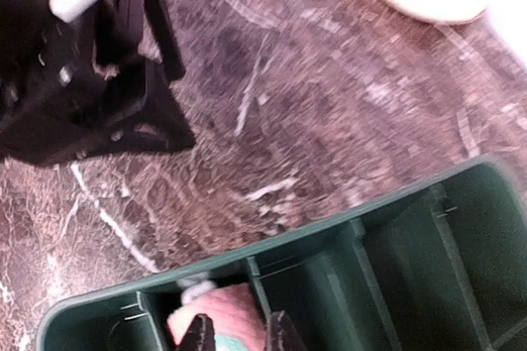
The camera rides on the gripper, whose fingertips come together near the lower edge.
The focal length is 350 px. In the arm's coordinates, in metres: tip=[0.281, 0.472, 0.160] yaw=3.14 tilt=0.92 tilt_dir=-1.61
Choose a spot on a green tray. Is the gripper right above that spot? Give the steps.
Green tray: pixel (417, 295)
Where the gripper would land: (235, 343)
Gap right in the image ≈ 0.141 m
Gap up in the image ≈ 0.024 m
Image right, in the arm's axes = (cos(yaw), sin(yaw)) = (cos(3.14), sin(3.14)) = (-1.000, 0.002)
Image up, in the arm's axes = (-sin(yaw), cos(yaw)) = (-0.002, -1.000)
Move = gap right × image right + gap up × image up = 0.141 × (-1.000, 0.002) + 0.024 × (-0.002, -1.000) = (-0.141, -0.024) m
Goal = tip + move = (0.281, 0.472) + (-0.141, -0.024) = (0.140, 0.448) m
Distance to move = √((-0.141)² + (-0.024)²) = 0.143 m
Lined up (within 0.02 m)? 0.143 ≥ 0.02, so no
